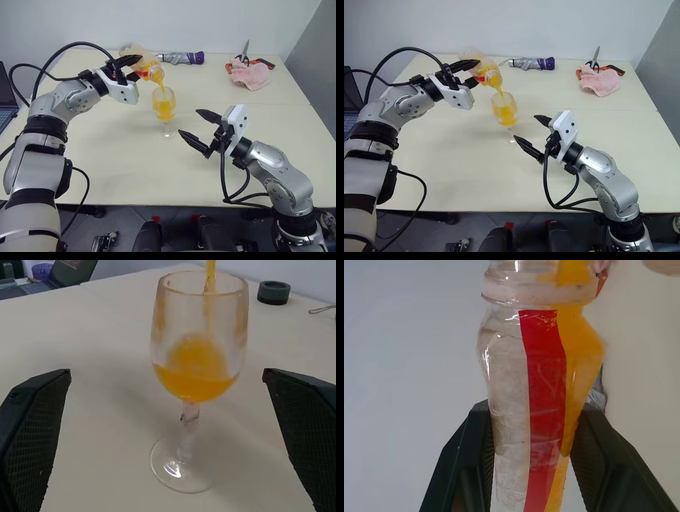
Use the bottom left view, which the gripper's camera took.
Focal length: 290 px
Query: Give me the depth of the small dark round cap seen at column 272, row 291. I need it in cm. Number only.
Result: 61.7
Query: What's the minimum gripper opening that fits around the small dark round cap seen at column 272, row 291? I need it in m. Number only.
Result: 0.063
